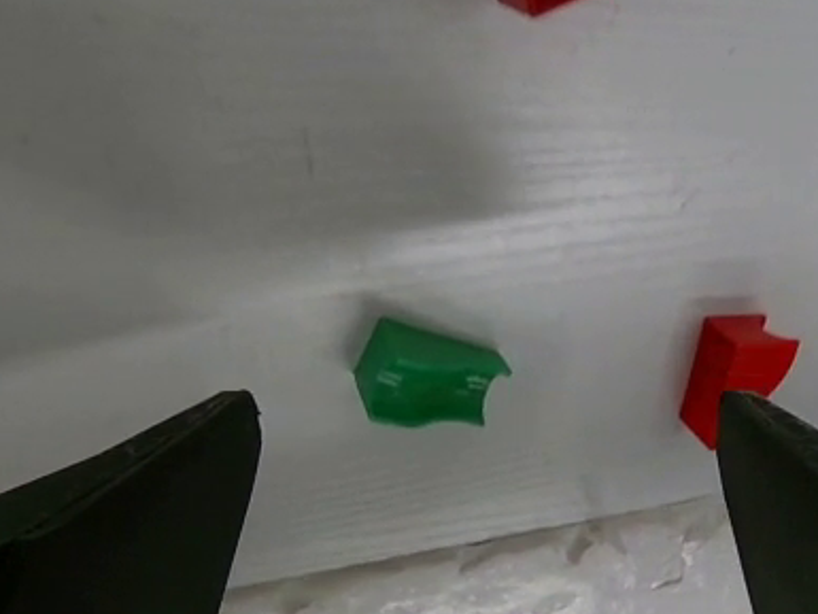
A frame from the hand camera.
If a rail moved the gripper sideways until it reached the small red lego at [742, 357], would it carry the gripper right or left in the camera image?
right
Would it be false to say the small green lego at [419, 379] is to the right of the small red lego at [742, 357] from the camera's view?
yes
